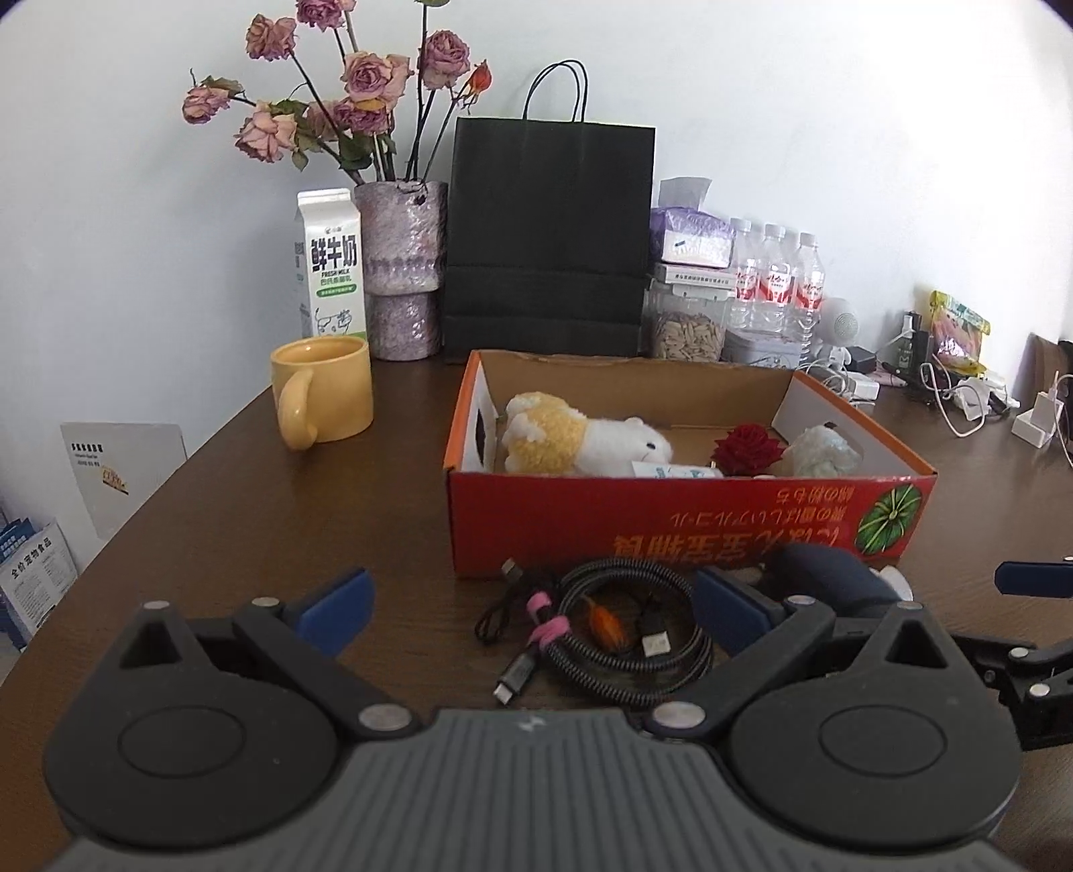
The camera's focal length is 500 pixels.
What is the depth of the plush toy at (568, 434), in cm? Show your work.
Physical size ~ 11.7 cm
Edges: (504, 432), (665, 439)
Size in the image = sqrt((665 - 504)**2 + (439 - 432)**2) = 161 px
Distance = focal length * physical size / size in the image = 500 * 11.7 / 161 = 36.3 cm
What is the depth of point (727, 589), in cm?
11.5
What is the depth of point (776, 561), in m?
0.251
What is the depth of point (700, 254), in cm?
57.4
